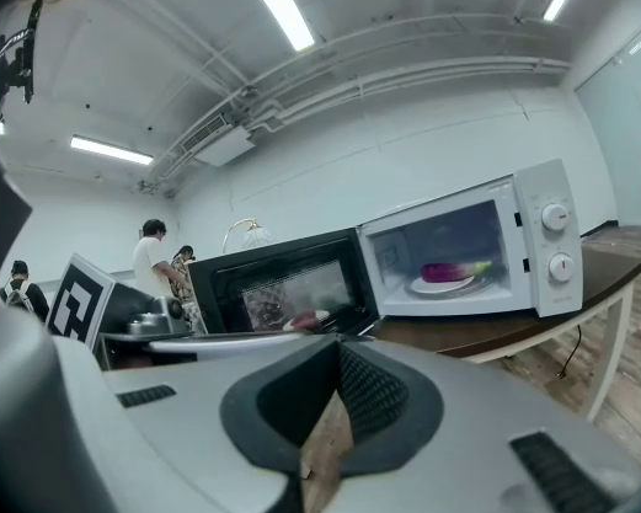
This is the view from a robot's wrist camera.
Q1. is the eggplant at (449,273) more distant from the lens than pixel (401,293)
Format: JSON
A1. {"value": false}

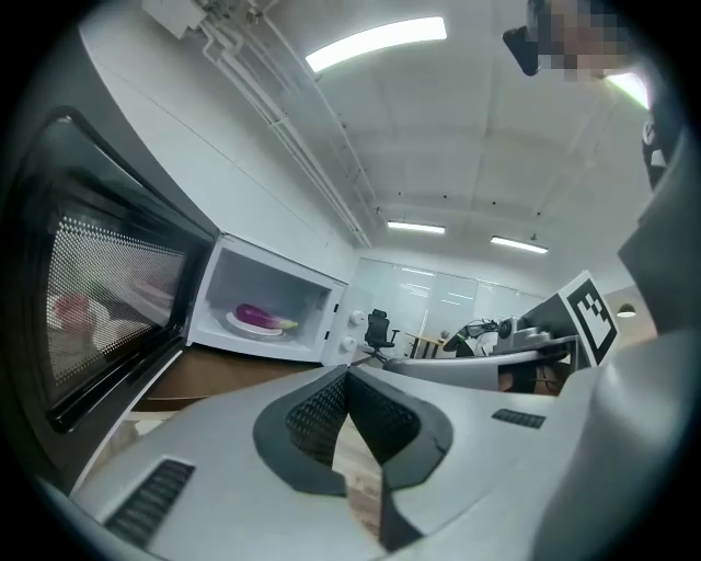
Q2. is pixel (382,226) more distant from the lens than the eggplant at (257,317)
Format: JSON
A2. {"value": true}

